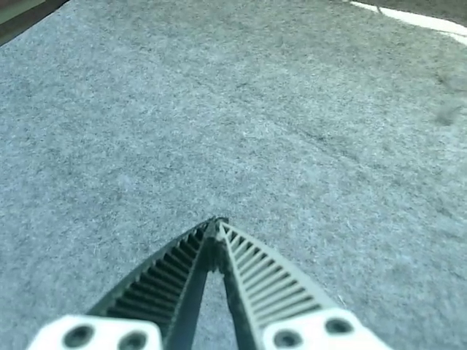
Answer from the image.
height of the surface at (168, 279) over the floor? 10.6cm.
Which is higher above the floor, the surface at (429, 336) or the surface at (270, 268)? The surface at (270, 268).
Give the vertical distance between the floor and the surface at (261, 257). 9.6cm.
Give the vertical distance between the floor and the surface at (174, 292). 10.9cm.
